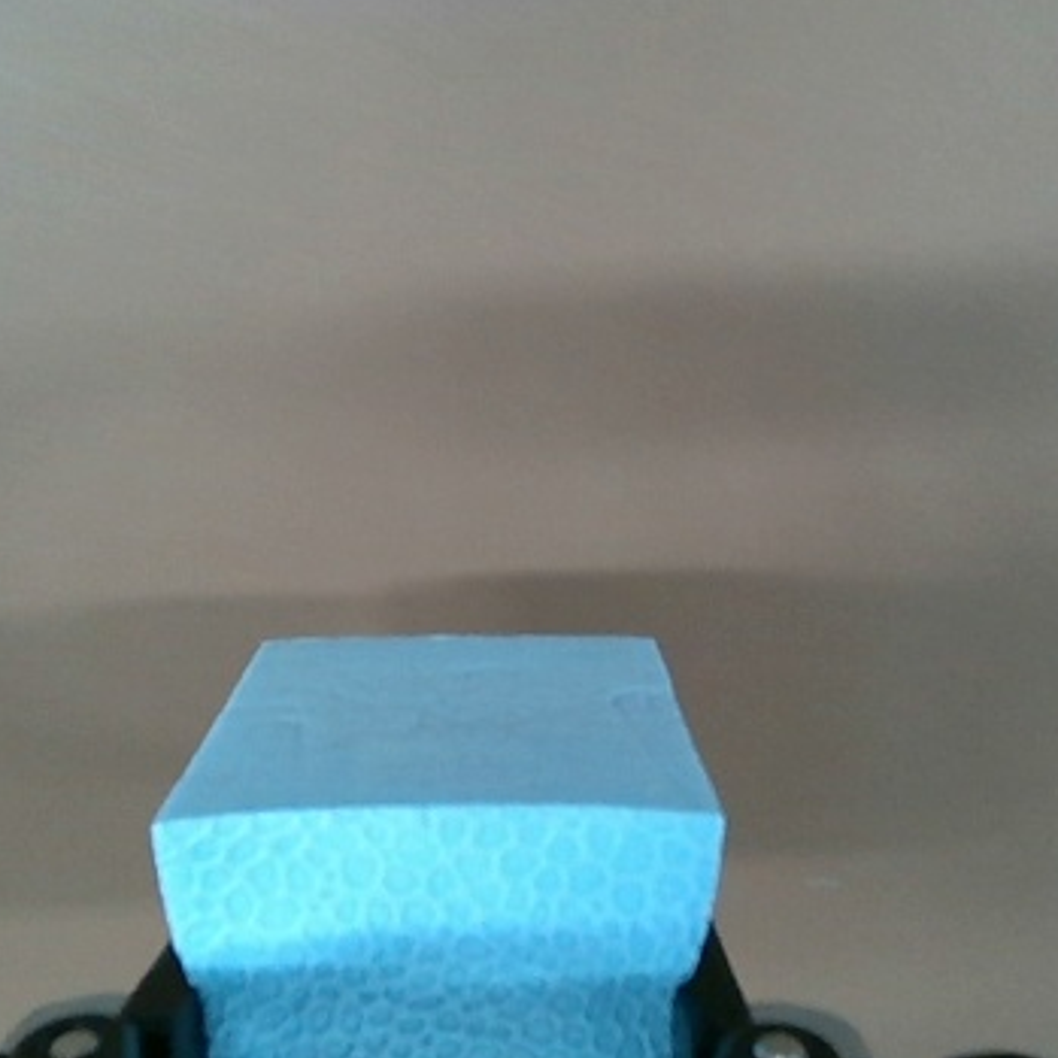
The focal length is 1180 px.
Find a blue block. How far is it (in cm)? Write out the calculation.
Position in the image: (444, 844)
Edges: (174, 936), (701, 936)
Span in the image = 701 - 174 = 527 px
True span ≈ 5.6 cm
Distance from the camera = focal length × true span / span in the image = 1180 × 5.6 / 527 = 12.5 cm
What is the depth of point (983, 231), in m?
0.22
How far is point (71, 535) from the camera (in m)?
0.23
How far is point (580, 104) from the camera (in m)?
0.21
